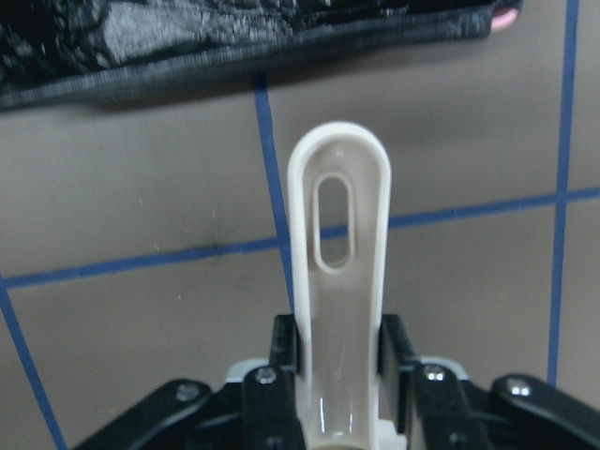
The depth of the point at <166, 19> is 29 centimetres.
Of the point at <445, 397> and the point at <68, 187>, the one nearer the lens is the point at <445, 397>.
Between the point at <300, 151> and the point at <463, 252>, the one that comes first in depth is the point at <300, 151>.
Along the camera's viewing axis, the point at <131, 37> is 29 centimetres out.
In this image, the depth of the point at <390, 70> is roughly 33 centimetres.
